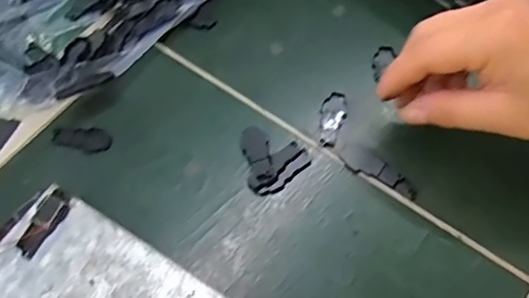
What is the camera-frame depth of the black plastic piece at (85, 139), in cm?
33.3
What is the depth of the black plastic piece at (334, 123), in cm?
32.9
